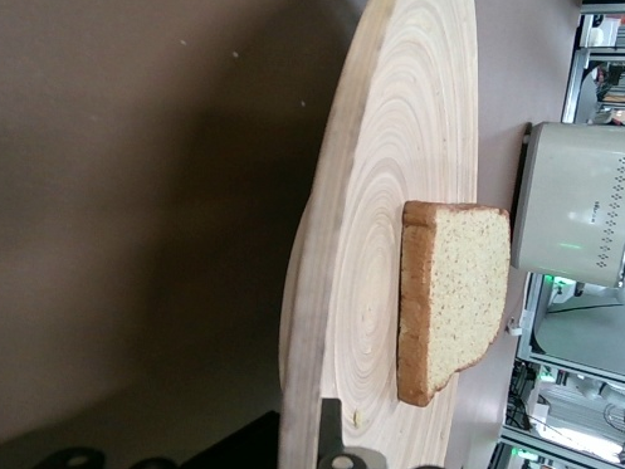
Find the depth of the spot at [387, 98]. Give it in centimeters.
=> 20.5 centimeters
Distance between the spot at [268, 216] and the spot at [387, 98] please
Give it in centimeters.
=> 7.1 centimeters
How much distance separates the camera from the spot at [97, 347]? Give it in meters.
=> 0.144 meters
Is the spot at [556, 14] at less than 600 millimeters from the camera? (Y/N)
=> N
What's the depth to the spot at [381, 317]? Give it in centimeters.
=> 24.4 centimeters
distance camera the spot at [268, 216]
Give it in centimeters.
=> 20.6 centimeters
